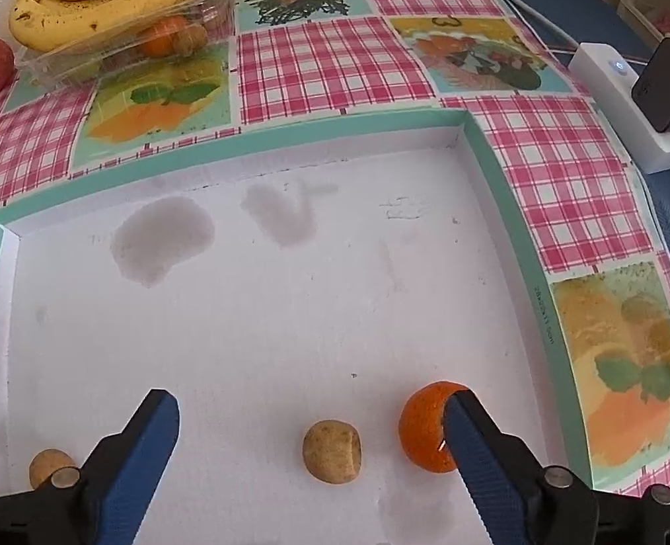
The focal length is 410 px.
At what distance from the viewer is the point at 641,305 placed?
19.0 centimetres

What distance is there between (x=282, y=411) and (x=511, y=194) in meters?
0.146

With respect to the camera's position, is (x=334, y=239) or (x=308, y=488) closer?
(x=308, y=488)

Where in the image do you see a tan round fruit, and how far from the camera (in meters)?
(332,452), 0.144 meters

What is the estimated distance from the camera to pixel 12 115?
0.265m

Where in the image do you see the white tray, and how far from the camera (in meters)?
(476,144), 0.199 meters

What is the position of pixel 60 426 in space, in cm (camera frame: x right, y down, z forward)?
(-14.1, 7.9, 16.3)

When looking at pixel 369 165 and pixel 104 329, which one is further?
pixel 369 165

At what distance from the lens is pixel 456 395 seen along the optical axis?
10.2 cm

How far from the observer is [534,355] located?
0.173 m

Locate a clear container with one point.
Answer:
(204, 8)

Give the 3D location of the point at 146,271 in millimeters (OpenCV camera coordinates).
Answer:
(-98, -1, 196)

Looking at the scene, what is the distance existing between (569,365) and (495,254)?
7.1 centimetres

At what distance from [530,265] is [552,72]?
0.191 metres

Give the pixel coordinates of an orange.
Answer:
[423,435]

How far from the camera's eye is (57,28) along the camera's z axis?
20.5 centimetres

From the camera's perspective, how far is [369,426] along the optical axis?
0.167 metres

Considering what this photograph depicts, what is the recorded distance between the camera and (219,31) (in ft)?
0.889

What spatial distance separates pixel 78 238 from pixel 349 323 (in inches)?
6.50

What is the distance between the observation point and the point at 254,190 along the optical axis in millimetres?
213

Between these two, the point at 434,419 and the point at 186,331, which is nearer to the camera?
the point at 434,419
